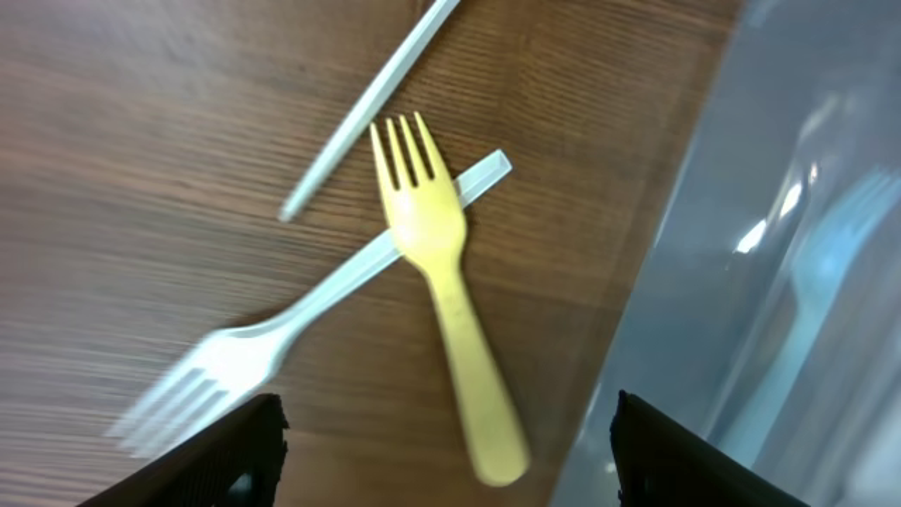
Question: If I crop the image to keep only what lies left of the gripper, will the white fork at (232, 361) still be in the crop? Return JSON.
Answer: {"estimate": "yes"}

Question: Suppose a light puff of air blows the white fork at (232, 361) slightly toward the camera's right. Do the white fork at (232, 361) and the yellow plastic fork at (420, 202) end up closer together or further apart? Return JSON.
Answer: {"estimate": "closer together"}

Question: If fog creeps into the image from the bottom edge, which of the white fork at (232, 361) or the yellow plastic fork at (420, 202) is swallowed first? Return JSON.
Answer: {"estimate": "the white fork"}

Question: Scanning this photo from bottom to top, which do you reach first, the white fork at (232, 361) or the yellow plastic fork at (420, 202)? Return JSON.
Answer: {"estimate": "the white fork"}

